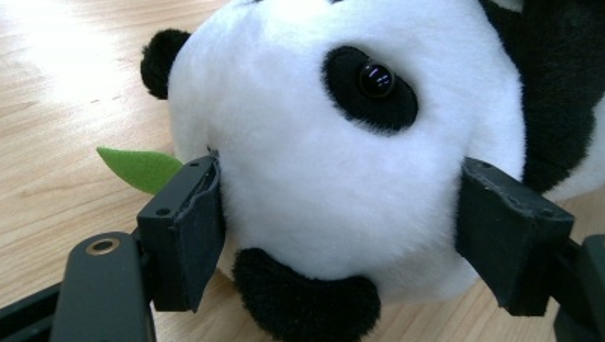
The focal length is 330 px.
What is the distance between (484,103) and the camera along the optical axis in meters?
0.097

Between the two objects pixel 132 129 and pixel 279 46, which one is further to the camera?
pixel 132 129

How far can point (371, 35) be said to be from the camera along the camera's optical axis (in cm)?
9.2

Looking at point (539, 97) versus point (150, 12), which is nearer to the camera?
point (539, 97)

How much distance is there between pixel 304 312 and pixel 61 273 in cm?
10.3

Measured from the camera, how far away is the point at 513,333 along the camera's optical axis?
143mm

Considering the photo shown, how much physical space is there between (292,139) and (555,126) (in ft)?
0.265

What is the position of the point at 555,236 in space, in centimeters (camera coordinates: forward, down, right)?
(6.2, 1.3, 4.8)

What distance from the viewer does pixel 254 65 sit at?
0.094m

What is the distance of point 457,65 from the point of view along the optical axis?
0.310ft

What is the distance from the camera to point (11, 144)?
15.6cm

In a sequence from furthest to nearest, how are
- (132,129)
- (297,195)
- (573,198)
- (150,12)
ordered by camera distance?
1. (150,12)
2. (573,198)
3. (132,129)
4. (297,195)

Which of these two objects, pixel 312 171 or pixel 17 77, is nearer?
pixel 312 171

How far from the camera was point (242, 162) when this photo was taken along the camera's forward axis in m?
0.085

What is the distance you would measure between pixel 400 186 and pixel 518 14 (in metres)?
0.062

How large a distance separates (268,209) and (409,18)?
6.6 cm

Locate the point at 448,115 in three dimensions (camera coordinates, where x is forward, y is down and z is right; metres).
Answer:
(0.095, -0.016, 0.042)

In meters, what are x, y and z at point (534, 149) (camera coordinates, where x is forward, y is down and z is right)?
(0.104, -0.007, 0.074)

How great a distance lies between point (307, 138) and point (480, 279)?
4.83 inches

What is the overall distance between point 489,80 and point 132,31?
237 mm

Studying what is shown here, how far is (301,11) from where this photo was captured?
0.311ft

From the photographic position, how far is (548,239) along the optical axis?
2.47 inches

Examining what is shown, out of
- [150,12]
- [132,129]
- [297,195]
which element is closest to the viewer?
[297,195]
